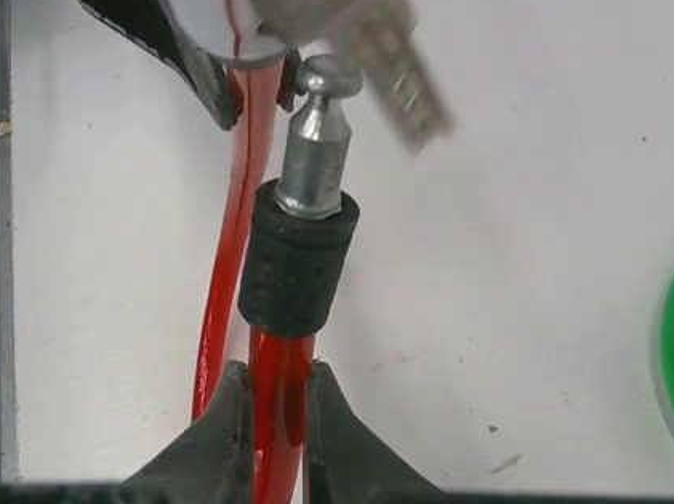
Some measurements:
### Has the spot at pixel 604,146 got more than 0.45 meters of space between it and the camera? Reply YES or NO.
NO

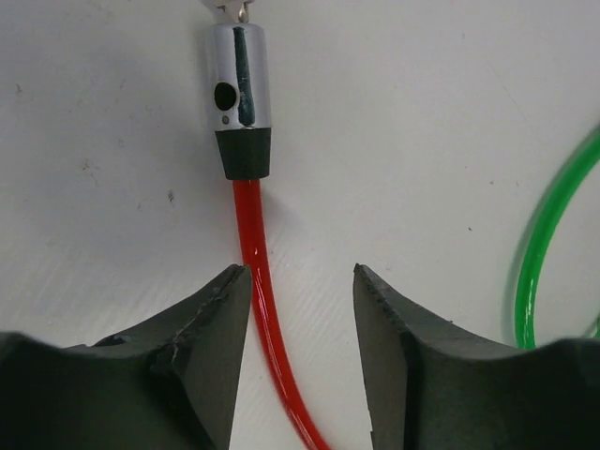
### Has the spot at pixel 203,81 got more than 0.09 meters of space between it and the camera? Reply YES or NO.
YES

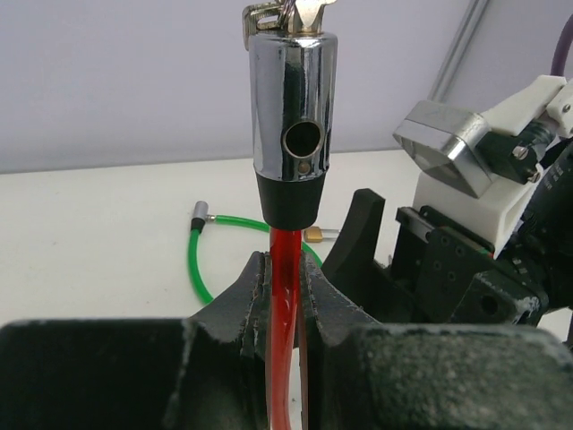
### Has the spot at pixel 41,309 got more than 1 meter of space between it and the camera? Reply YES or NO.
NO

